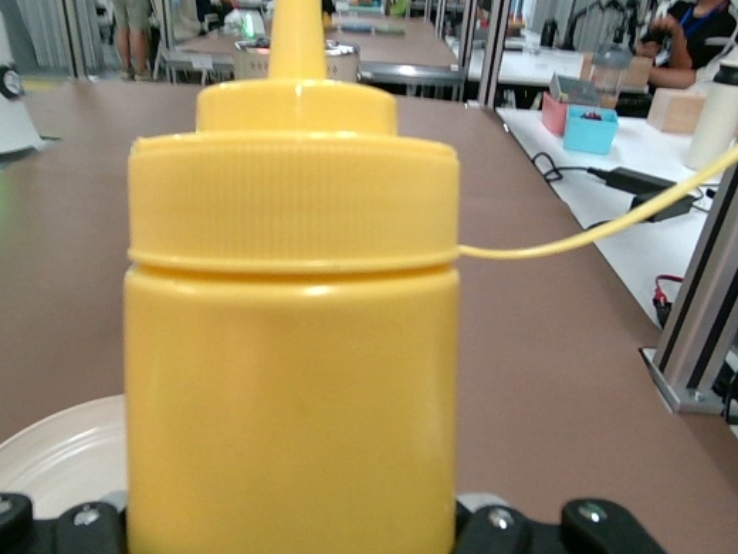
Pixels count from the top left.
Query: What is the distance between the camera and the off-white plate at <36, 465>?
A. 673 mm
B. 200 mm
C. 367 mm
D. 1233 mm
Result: C
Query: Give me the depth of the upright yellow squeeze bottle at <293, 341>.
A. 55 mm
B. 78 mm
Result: B
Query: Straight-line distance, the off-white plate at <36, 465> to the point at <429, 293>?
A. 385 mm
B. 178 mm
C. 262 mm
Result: A
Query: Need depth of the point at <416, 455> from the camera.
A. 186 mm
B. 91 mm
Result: B
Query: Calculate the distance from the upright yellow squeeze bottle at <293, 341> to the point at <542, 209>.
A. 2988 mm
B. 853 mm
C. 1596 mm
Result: B
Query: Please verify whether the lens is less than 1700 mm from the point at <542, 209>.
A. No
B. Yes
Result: B
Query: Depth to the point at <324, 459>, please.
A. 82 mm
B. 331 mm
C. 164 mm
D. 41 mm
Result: A
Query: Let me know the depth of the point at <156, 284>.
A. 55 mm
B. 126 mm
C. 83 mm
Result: C
